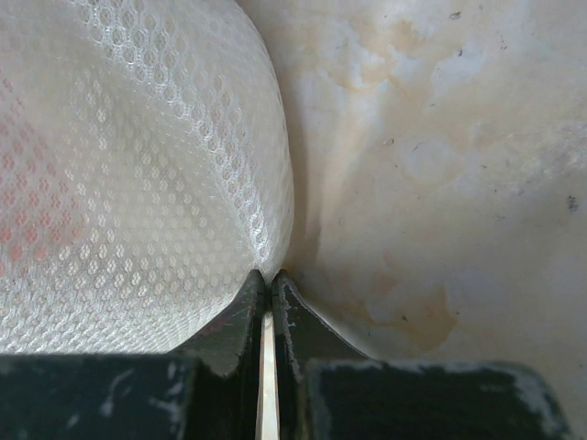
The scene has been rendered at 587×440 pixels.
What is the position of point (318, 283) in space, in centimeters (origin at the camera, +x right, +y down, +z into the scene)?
(0.9, 2.2, 13.8)

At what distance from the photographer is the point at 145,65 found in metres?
0.107

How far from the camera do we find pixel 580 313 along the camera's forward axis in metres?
0.083

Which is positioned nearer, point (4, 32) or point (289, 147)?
point (4, 32)

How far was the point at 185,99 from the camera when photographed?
11.1cm

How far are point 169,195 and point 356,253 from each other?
61 millimetres

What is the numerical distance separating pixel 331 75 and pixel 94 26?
0.066 meters

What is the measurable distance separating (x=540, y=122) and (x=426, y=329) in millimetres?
59

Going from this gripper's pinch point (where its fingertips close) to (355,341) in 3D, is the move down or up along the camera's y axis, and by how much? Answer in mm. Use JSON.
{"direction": "down", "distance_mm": 18}

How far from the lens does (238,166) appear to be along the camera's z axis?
0.120 meters

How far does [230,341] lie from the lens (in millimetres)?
81

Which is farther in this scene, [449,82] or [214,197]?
[214,197]

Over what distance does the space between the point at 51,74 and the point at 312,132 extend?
0.077 meters

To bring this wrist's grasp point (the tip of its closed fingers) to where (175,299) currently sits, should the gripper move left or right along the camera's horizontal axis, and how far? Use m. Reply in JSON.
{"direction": "left", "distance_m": 0.031}

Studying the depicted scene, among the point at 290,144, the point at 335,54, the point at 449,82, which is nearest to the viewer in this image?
the point at 449,82

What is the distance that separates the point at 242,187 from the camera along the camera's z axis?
12.3 cm

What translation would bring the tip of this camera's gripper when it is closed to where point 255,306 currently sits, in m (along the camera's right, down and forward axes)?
(-0.002, 0.001, -0.044)

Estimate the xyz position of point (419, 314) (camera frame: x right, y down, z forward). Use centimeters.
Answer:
(3.5, 2.6, 11.1)

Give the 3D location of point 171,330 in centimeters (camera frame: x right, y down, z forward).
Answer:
(-4.2, 3.9, 13.7)

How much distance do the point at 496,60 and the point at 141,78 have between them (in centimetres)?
8.9

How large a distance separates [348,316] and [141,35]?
0.103m

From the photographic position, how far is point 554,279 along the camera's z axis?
85mm

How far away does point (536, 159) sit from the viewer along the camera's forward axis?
84 mm

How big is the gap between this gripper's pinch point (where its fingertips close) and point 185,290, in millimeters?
32

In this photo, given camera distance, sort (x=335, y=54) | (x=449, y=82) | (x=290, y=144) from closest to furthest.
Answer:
(x=449, y=82), (x=335, y=54), (x=290, y=144)

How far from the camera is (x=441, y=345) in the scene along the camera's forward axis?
10.7 cm
